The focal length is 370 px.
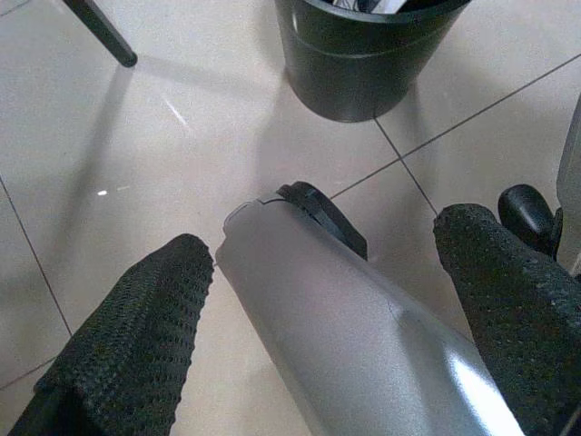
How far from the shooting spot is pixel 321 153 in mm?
595

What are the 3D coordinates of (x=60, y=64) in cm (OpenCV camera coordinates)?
(-39.9, -25.8, 62.5)

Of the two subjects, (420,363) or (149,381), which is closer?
(149,381)

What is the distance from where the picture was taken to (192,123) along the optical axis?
607mm

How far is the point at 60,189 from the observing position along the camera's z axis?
0.605m

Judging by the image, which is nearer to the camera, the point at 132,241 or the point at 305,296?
the point at 305,296

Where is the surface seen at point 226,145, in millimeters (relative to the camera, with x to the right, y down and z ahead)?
(-110, -115, 600)

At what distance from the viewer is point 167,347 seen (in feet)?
0.237

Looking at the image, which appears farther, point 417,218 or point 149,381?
point 417,218

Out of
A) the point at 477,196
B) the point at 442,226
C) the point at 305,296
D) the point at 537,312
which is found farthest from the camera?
the point at 477,196

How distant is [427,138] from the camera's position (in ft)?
1.932

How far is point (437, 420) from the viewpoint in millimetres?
101

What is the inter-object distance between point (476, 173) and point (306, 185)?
422mm

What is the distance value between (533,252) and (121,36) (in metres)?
0.684

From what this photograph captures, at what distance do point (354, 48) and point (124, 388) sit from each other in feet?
1.312

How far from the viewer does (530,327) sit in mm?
65

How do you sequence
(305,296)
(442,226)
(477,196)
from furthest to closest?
1. (477,196)
2. (305,296)
3. (442,226)

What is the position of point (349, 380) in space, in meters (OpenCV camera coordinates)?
(0.018, 0.052, 0.117)

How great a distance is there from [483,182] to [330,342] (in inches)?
21.06

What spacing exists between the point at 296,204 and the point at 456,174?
428mm

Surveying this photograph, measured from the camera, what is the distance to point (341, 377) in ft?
0.389

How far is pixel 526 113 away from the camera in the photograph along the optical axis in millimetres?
581

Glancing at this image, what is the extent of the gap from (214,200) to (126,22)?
348mm
